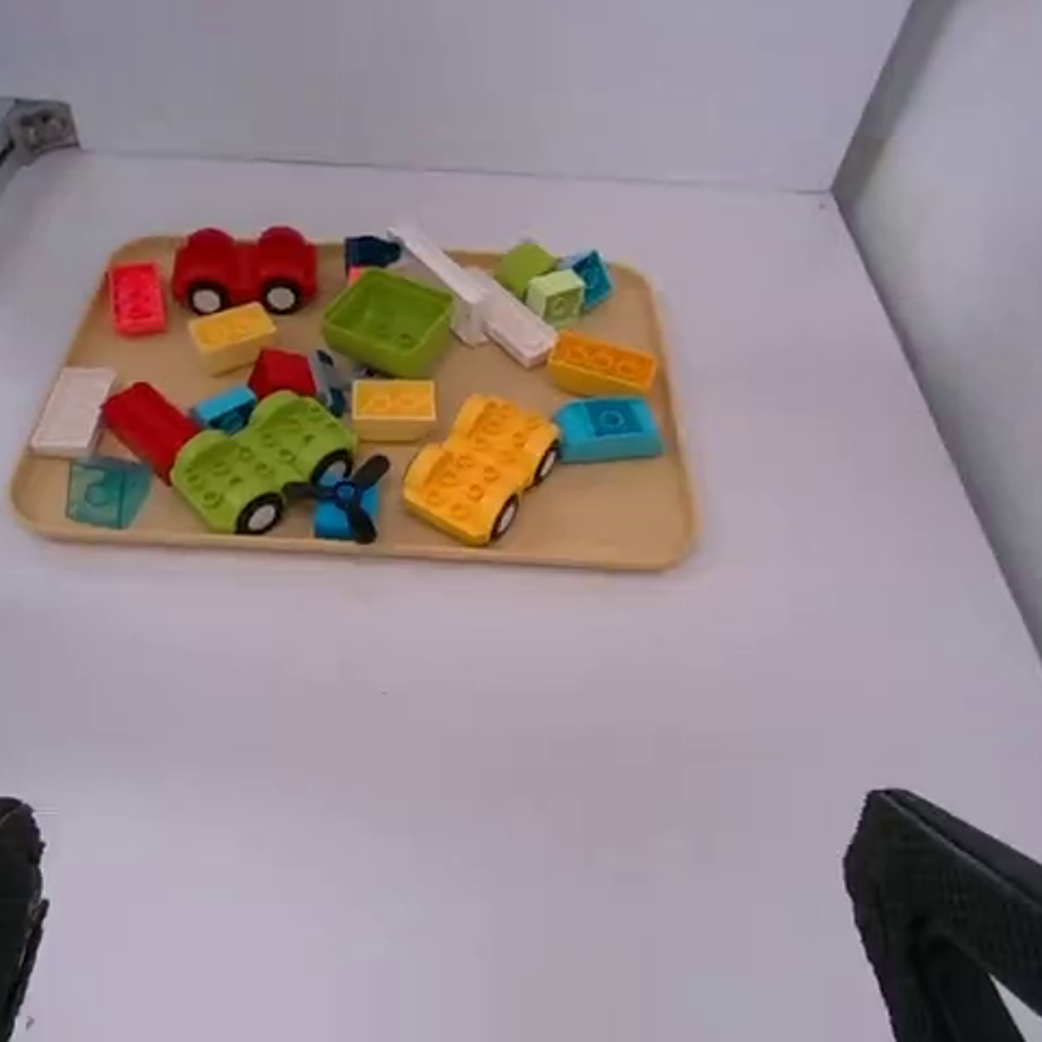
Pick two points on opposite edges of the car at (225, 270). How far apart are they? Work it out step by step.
True size ≈ 9.1 cm
Opposite edges: (174, 270), (315, 270)
Apparent size = 315 - 174 = 141 px
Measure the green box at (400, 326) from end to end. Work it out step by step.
True size ≈ 7.4 cm
Opposite edges: (332, 302), (446, 343)
Apparent size = sqrt((446 - 332)^2 + (343 - 302)^2) = 121 px
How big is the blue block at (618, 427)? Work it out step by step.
True size ≈ 5.9 cm
Opposite edges: (560, 434), (657, 423)
Apparent size = sqrt((657 - 560)^2 + (434 - 423)^2) = 98 px
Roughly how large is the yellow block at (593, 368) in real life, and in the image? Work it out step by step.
True size ≈ 6.5 cm
Opposite edges: (550, 357), (651, 384)
Apparent size = sqrt((651 - 550)^2 + (384 - 357)^2) = 105 px
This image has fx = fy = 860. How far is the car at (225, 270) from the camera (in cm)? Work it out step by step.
Depth = focal length * true size / apparent size = 860 * 9.1 / 141 = 55.5 cm
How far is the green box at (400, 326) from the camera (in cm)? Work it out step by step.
Depth = focal length * true size / apparent size = 860 * 7.4 / 121 = 52.6 cm
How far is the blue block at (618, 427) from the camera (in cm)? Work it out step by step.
Depth = focal length * true size / apparent size = 860 * 5.9 / 98 = 51.8 cm
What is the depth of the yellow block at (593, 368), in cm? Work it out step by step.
Depth = focal length * true size / apparent size = 860 * 6.5 / 105 = 53.2 cm
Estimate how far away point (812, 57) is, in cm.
63.2
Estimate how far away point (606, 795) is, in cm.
38.9
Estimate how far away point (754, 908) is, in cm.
36.3
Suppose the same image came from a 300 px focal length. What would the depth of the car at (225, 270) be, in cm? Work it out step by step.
Depth = focal length * true size / apparent size = 300 * 9.1 / 141 = 19.4 cm
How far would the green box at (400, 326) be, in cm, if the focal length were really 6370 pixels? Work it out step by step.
Depth = focal length * true size / apparent size = 6370 * 7.4 / 121 = 389.6 cm
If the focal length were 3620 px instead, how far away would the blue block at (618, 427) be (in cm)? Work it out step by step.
Depth = focal length * true size / apparent size = 3620 * 5.9 / 98 = 217.9 cm
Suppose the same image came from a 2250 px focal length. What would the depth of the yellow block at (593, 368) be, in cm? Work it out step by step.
Depth = focal length * true size / apparent size = 2250 * 6.5 / 105 = 139.3 cm
